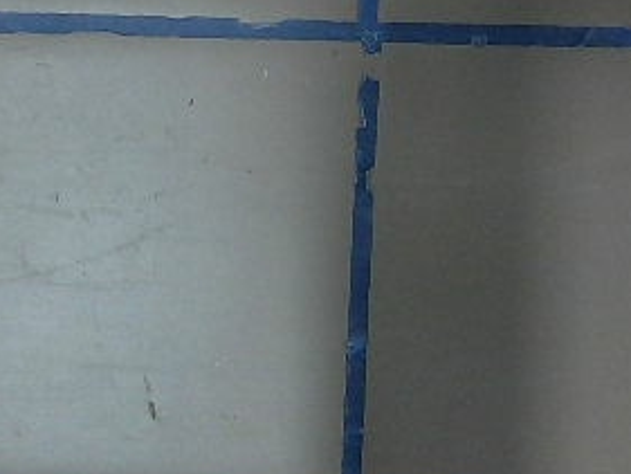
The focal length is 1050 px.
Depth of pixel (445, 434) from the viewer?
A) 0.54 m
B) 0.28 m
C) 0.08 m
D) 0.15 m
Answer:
A
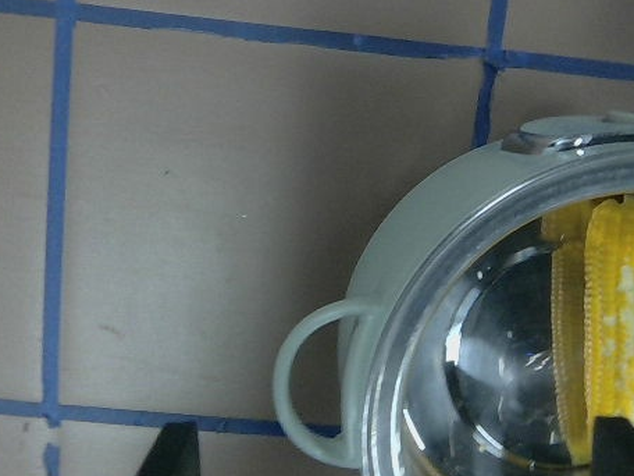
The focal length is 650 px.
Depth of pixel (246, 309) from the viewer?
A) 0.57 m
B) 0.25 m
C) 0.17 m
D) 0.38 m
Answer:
D
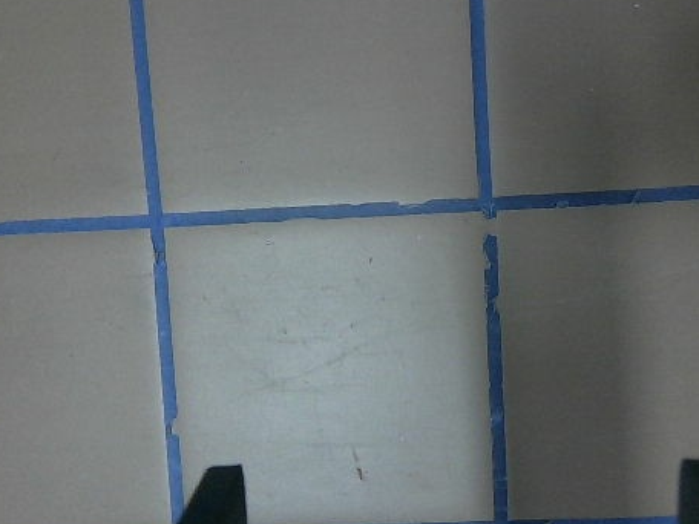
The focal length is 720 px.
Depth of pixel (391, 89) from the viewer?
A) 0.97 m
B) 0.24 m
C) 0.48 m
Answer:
C
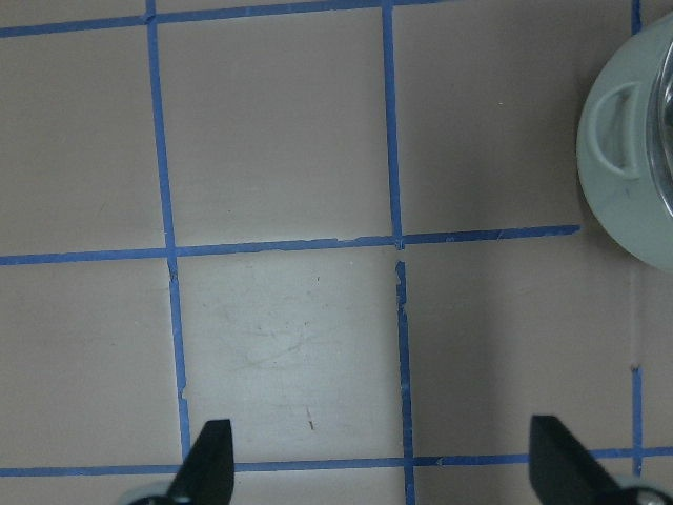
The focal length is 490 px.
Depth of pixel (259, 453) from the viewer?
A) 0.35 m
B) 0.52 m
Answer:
B
